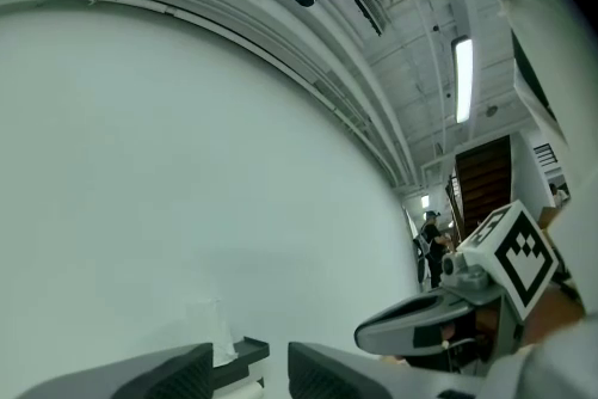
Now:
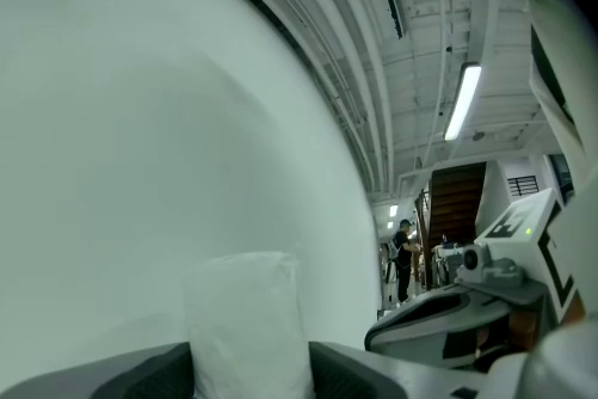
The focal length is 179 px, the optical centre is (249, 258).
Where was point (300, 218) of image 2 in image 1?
[275, 253]
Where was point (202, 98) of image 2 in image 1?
[192, 203]
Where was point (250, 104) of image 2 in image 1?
[228, 183]
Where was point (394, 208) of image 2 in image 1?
[426, 198]
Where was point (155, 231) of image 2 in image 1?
[178, 286]
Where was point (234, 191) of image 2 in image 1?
[217, 256]
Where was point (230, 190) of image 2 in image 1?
[215, 256]
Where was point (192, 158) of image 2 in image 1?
[191, 246]
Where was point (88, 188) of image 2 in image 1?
[150, 275]
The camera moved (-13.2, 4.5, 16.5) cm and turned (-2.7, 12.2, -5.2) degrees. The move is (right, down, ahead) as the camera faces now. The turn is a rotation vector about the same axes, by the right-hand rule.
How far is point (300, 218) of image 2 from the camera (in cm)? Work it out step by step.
In image 1: (275, 253)
Lens distortion: small
With the camera's turn undone = (275, 253) rotated by (2.7, -12.2, 5.2) degrees = (237, 245)
Shift in x = 237 − 300 = -63 px
Pixels from centre = 237 − 249 = -12 px
Depth = (focal length × move right − pixels from centre × move ahead) / shift = (179 × (-13.2) − (-12) × 16.5) / (-63) = (-2362.8 − (-198)) / (-63) = -2164.8 / (-63) = 34.4 cm
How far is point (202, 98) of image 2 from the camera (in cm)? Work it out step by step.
In image 1: (192, 203)
Lens distortion: too large to triangulate
Depth ≈ 17.8 cm
